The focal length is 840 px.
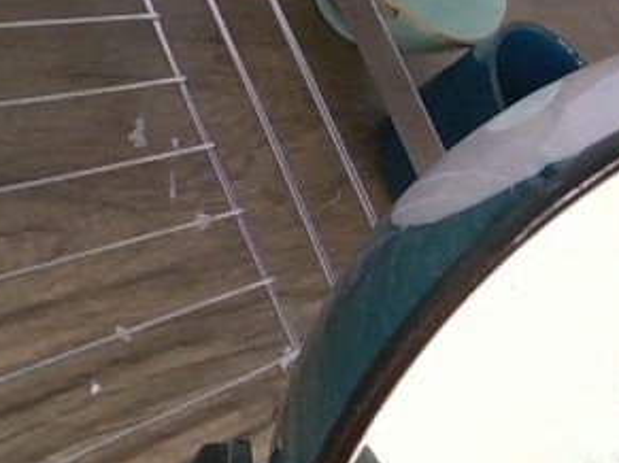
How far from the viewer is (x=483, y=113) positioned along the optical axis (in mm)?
369

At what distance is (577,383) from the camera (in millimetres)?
117

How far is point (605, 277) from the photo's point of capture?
4.34 inches

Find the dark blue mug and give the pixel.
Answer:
[496,75]

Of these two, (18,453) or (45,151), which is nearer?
(18,453)

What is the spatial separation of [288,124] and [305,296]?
3.41 inches

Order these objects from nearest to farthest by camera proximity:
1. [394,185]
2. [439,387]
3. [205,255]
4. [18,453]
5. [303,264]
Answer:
[439,387]
[18,453]
[205,255]
[303,264]
[394,185]

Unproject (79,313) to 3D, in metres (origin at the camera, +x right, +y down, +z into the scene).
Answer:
(-0.084, 0.030, 0.303)

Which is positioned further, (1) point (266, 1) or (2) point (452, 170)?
(1) point (266, 1)

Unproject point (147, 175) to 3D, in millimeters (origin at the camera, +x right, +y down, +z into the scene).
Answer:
(-67, -23, 342)

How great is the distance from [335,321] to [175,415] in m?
0.242

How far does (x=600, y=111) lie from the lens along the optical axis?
0.247 feet

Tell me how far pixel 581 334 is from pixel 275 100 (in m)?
0.303

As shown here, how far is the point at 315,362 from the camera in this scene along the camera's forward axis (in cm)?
8.3

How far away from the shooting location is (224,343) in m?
0.337

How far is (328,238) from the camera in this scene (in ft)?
1.287

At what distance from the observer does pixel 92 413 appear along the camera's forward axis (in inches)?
11.57

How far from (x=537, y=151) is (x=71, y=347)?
0.249 metres
